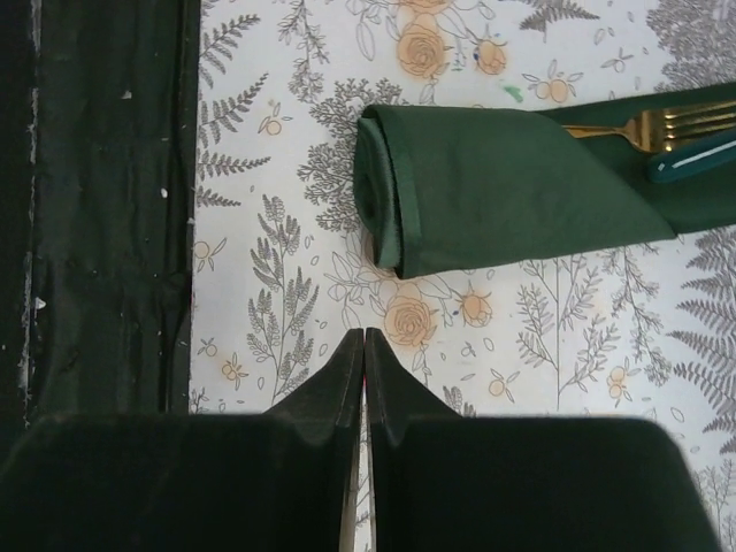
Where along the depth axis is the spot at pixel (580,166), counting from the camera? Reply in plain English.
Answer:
The z-distance from the camera to the spot at pixel (580,166) is 229 mm.
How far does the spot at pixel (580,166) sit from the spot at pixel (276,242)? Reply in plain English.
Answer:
The segment joining the spot at pixel (276,242) and the spot at pixel (580,166) has a length of 161 mm.
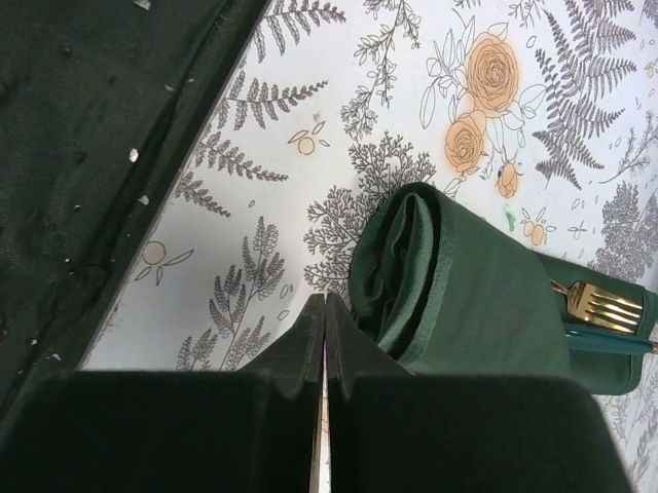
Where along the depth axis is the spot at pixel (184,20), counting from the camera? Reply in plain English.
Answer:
The z-distance from the camera to the spot at pixel (184,20) is 140 mm.
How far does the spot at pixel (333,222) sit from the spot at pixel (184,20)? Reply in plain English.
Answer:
The segment joining the spot at pixel (184,20) and the spot at pixel (333,222) has a length of 94 mm.
